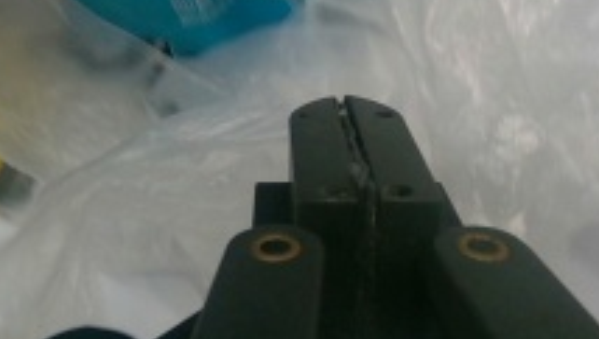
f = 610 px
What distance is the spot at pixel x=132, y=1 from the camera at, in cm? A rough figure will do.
Roughly 16 centimetres
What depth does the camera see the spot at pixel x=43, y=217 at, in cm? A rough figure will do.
Roughly 16 centimetres
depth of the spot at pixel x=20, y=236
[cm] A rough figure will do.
Roughly 16 centimetres
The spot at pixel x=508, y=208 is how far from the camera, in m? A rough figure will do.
Roughly 0.14 metres
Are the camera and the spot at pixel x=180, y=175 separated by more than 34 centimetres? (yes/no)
No
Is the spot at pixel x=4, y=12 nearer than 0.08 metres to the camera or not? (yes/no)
No
